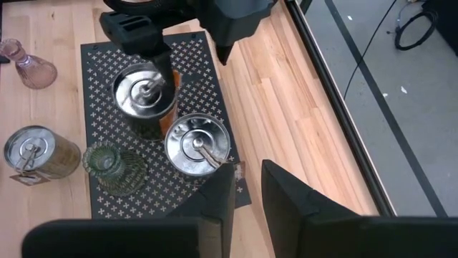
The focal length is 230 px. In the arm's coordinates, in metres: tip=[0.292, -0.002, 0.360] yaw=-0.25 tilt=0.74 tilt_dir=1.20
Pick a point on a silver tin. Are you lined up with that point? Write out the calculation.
Silver tin: at (197, 139)
Going straight down, the gripper lands at: (212, 208)
Gap right in the picture: about -0.028 m
Gap up in the picture: about 0.067 m
Picture right, in the arm's axes = (cos(yaw), sin(yaw)) = (cos(-0.25), sin(-0.25)) = (0.969, -0.247)
Picture up, in the arm's axes = (-sin(yaw), cos(yaw)) = (0.247, 0.969)
Move = gap right * picture right + gap up * picture up = -0.028 * (0.969, -0.247) + 0.067 * (0.247, 0.969) = (-0.011, 0.072) m
New position = tip + move = (0.292, -0.002) + (-0.011, 0.072) = (0.281, 0.070) m
Length of the move = sqrt((-0.011)^2 + 0.072^2) = 0.073 m
Lined up (within 0.02 m)? 0.073 >= 0.02, so no
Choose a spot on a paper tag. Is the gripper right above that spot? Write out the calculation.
Paper tag: at (33, 178)
Going straight down, the gripper lands at: (212, 208)
Gap right in the picture: about -0.307 m
Gap up in the picture: about 0.043 m
Picture right, in the arm's axes = (cos(yaw), sin(yaw)) = (cos(-0.25), sin(-0.25)) = (0.969, -0.247)
Picture up, in the arm's axes = (-sin(yaw), cos(yaw)) = (0.247, 0.969)
Move = gap right * picture right + gap up * picture up = -0.307 * (0.969, -0.247) + 0.043 * (0.247, 0.969) = (-0.287, 0.117) m
New position = tip + move = (0.292, -0.002) + (-0.287, 0.117) = (0.005, 0.115) m
Length of the move = sqrt((-0.287)^2 + 0.117^2) = 0.310 m
Lined up (within 0.02 m)? 0.310 >= 0.02, so no
